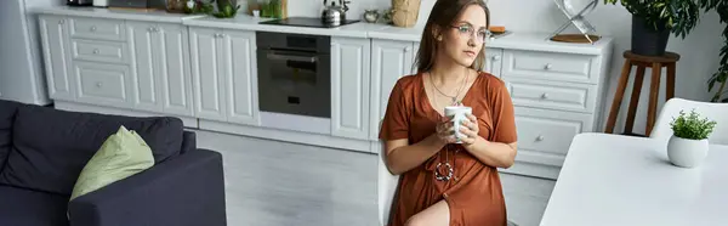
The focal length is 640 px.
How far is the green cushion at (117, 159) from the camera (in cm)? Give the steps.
Edge pixels: (70, 196), (155, 160)
Real span ≈ 30.3 cm
Span in the image = √((155 - 70)² + (196 - 160)²) = 92 px
Distance from the camera = focal length · real span / span in the image = 640 · 30.3 / 92 = 210.8 cm
